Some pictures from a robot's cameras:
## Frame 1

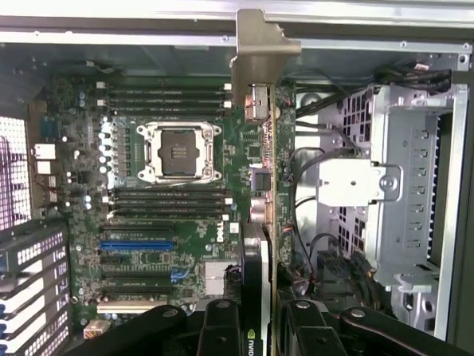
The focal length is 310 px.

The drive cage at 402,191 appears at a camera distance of 31.6 centimeters.
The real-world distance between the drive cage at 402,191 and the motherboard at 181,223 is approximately 25.8 centimeters.
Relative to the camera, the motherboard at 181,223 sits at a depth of 39.8 centimeters.
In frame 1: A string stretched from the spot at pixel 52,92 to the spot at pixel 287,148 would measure 29.3 centimeters.
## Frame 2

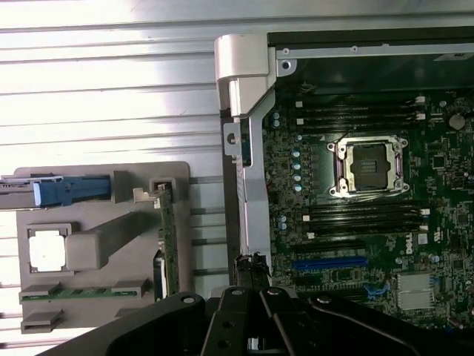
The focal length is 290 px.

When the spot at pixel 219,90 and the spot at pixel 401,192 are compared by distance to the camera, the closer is the spot at pixel 219,90.
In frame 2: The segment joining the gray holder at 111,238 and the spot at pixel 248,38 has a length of 20.1 centimeters.
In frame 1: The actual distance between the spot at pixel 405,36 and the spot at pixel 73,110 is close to 35.8 centimeters.
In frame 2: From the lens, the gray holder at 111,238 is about 26.0 centimeters away.
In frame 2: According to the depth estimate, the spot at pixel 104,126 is 36.9 centimeters from the camera.
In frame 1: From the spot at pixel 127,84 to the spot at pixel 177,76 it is 6.0 centimeters.
